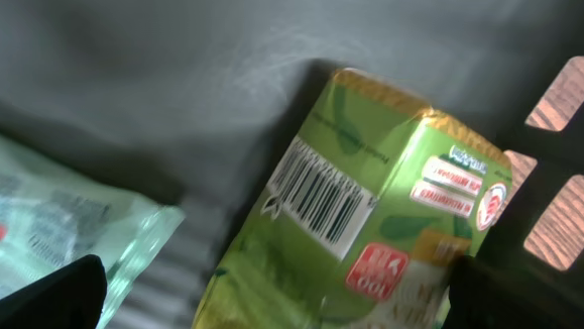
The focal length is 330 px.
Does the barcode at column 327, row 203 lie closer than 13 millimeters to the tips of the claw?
no

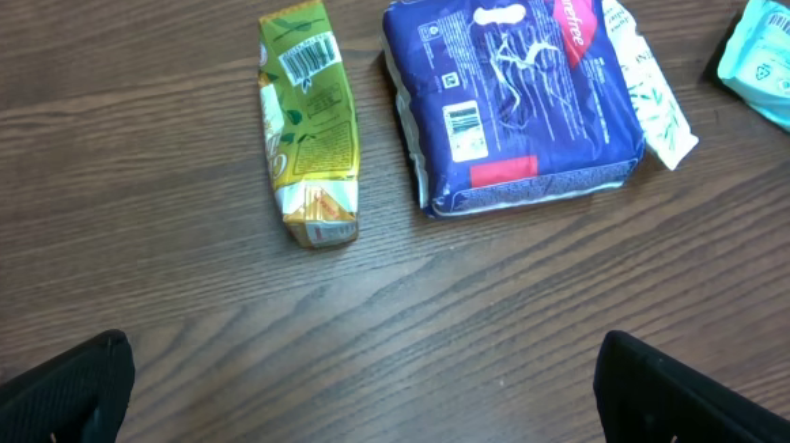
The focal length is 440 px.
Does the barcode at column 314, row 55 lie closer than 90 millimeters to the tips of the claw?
no

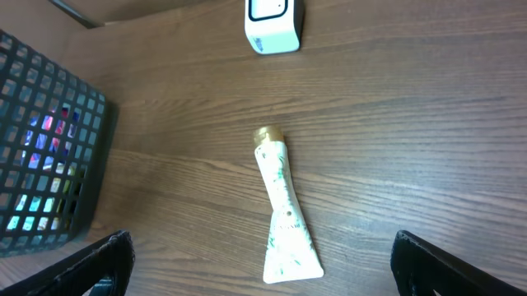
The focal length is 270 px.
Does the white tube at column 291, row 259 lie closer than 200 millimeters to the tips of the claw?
no

